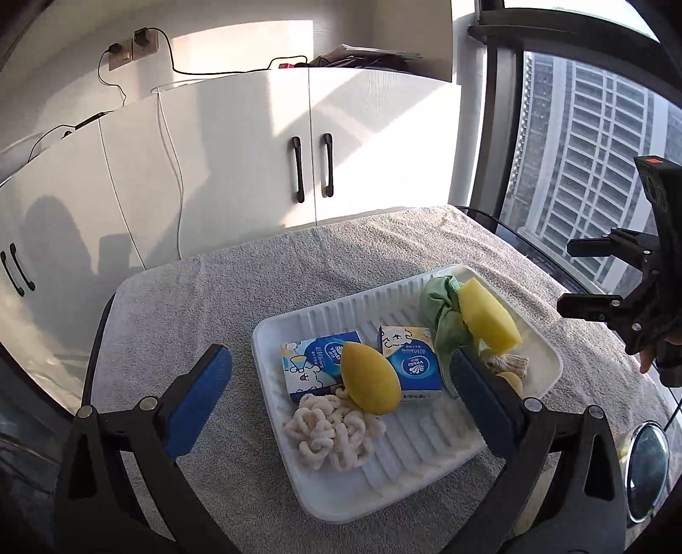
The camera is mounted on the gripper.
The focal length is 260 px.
depth of pixel [407, 360]

217 mm.

How far into the scene is pixel [541, 290], counting from the camera?

323 mm.

Tell me the distance from the viewpoint to pixel [385, 458].

173 mm.

Quick one: depth of pixel [549, 359]?

204 mm.

Which is at less depth: pixel [198, 184] or pixel [358, 365]?

Pixel [358, 365].

i need the depth for pixel [343, 476]

161 mm.

How far are pixel [407, 360] and pixel [541, 290] from each other?

279 mm.

